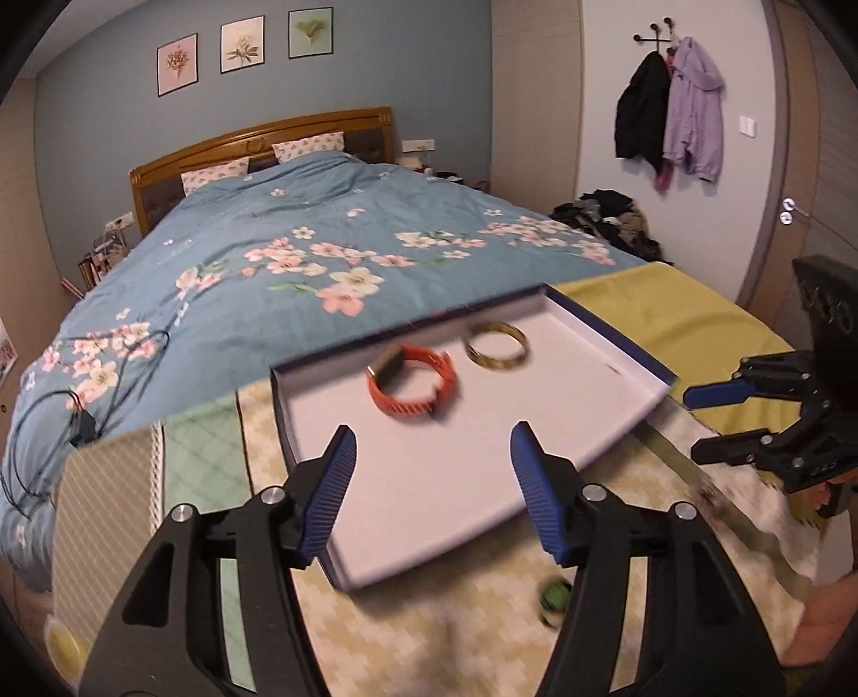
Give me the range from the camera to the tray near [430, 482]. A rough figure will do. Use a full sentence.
From the lens, the tray near [430, 482] is about 0.20 m away.
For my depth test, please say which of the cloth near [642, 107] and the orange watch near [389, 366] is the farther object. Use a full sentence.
Of the cloth near [642, 107] and the orange watch near [389, 366], the one with the larger depth is the cloth.
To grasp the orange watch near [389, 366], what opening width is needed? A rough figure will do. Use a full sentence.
The true width of the orange watch near [389, 366] is 0.07 m.
